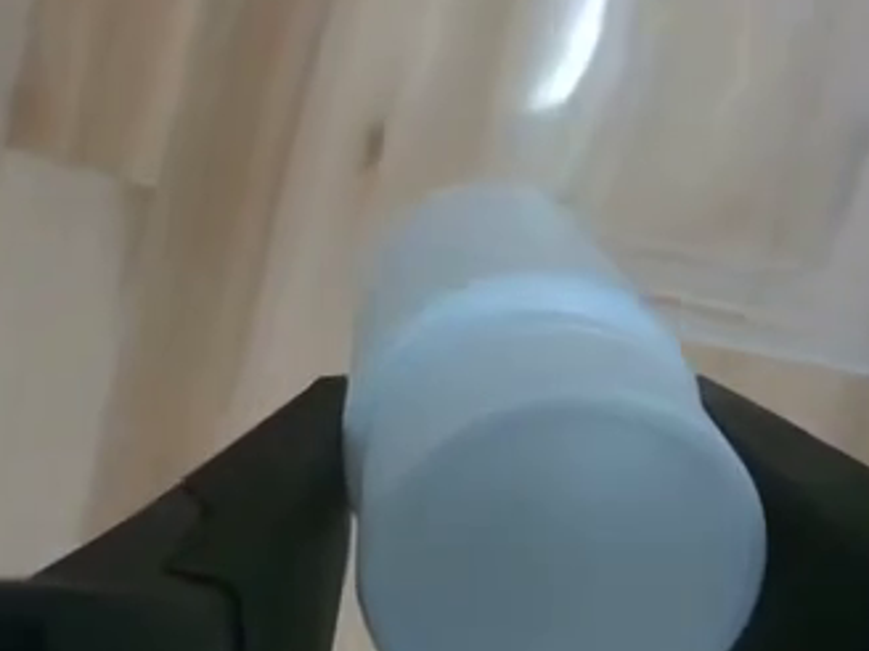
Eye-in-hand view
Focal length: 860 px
tool tip to the bottle near (547, 482), distance please
I need it in centimetres. Just the number. -> 3.7
